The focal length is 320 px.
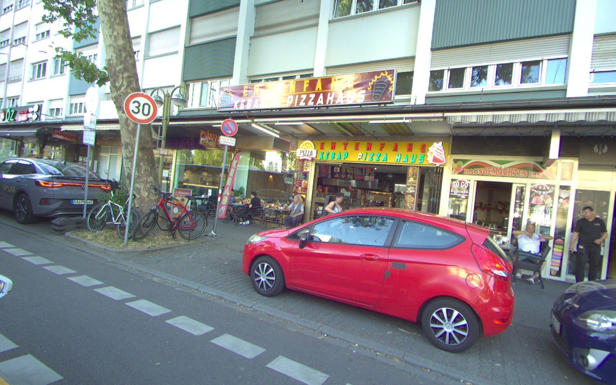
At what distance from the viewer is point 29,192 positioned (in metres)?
7.57

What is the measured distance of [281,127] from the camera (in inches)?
415

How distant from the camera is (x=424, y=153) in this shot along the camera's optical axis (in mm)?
9194

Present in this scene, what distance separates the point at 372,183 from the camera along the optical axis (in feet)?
49.8

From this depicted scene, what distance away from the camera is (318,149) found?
36.0 ft

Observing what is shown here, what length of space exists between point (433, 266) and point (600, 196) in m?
7.14

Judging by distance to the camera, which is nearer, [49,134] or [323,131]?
[323,131]

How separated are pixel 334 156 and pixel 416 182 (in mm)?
2776

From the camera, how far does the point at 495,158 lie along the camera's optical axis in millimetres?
8333

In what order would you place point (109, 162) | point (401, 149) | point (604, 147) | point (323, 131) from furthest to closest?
1. point (109, 162)
2. point (323, 131)
3. point (401, 149)
4. point (604, 147)

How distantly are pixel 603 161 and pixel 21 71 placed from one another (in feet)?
114

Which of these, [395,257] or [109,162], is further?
[109,162]

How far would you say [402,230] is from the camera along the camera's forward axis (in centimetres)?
396

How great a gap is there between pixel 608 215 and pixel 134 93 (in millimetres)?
11010

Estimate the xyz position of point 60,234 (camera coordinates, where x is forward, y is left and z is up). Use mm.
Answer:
(7047, 5535, -720)

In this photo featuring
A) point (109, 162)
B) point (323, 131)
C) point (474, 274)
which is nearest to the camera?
point (474, 274)

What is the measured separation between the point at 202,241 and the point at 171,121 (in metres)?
6.25

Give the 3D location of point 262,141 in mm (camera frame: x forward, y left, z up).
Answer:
(12238, 1799, 2205)

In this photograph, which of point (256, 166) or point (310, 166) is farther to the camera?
point (256, 166)

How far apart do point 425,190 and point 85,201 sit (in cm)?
1129

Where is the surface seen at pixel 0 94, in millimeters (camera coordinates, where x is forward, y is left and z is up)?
(26137, 25527, 8451)

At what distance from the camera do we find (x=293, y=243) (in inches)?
175

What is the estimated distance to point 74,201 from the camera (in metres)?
7.99
